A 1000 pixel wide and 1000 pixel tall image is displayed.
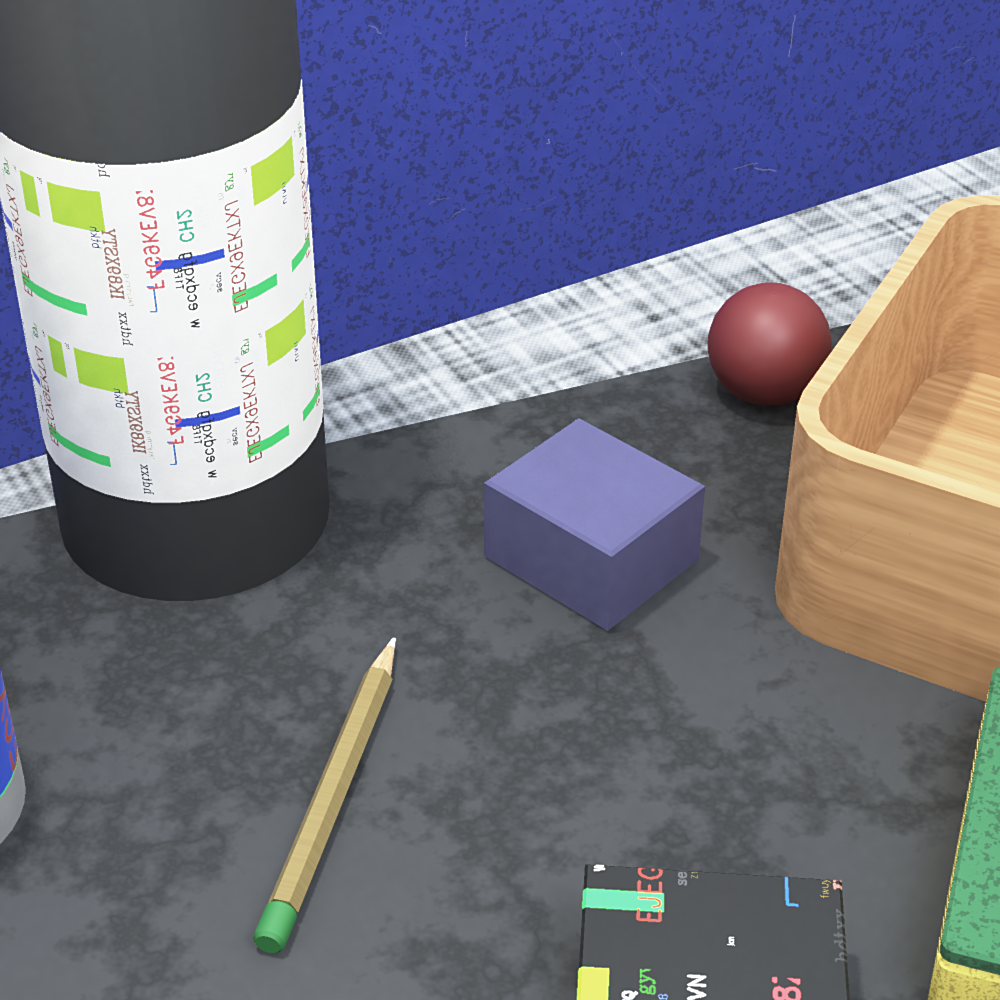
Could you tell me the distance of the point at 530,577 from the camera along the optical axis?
62.5 cm

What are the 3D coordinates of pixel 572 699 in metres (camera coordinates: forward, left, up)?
(0.589, -0.021, -0.059)

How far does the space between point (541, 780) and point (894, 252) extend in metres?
0.313

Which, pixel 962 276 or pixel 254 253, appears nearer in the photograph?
pixel 254 253

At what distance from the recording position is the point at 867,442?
0.659 m

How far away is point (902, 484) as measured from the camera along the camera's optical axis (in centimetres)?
55.8

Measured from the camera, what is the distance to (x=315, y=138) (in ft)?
3.470

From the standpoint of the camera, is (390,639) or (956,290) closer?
(390,639)

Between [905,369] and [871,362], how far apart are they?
53 millimetres

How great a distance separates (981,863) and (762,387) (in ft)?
0.724

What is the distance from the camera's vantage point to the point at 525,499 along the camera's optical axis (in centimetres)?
61.0

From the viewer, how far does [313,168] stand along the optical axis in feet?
3.504

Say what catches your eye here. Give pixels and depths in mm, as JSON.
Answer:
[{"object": "ball", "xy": [768, 343], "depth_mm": 672}]

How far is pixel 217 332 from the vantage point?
1.846 ft

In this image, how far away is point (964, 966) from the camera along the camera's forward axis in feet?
1.600

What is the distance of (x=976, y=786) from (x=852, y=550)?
0.282ft

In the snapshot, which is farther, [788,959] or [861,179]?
[861,179]

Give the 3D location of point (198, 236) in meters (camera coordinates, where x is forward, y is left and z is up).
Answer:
(0.541, 0.082, 0.072)
